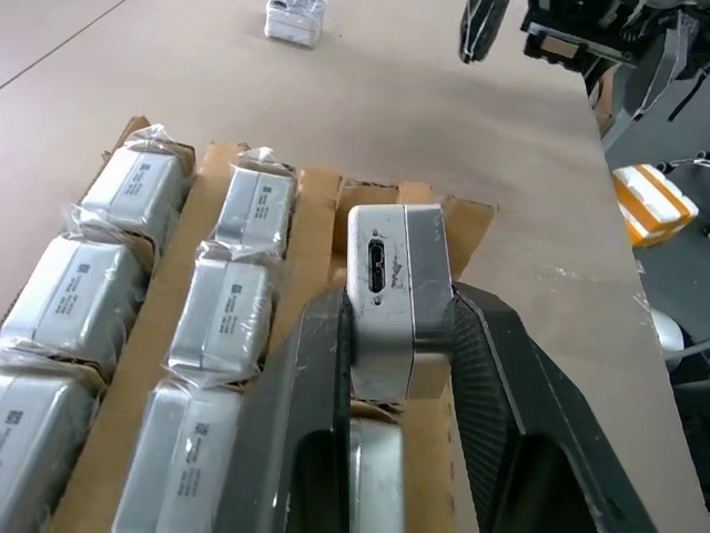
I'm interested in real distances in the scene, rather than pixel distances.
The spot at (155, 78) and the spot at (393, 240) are 243 millimetres apart.
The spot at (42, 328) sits 120 millimetres from the camera.
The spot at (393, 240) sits 95 millimetres from the camera.
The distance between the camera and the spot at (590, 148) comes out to 322 millimetres.
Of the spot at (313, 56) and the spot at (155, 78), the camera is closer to the spot at (155, 78).
